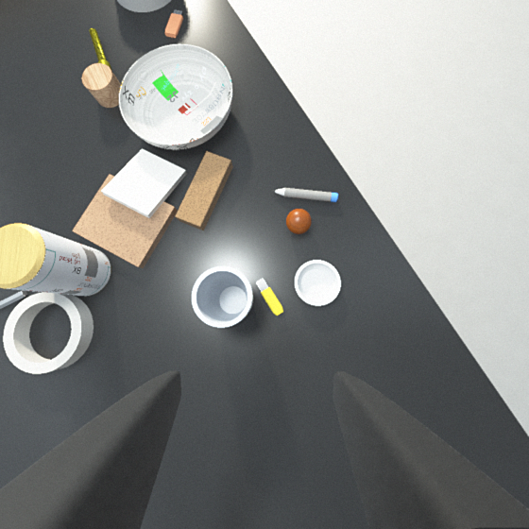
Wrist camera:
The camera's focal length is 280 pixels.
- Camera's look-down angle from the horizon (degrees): 80 deg
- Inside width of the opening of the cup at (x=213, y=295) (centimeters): 5.5 cm
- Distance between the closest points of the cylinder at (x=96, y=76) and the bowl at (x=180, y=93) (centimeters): 2.4 cm
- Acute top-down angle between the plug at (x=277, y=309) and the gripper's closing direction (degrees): 58 deg
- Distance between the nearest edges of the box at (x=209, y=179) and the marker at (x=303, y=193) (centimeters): 6.9 cm
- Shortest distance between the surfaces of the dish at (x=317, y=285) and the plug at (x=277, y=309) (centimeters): 2.6 cm
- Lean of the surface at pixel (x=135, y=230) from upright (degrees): 90 deg
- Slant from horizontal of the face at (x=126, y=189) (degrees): 14 deg
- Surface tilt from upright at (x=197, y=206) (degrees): 90 deg
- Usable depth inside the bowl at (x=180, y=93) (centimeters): 4.0 cm
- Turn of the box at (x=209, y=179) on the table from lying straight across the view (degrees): 68 deg
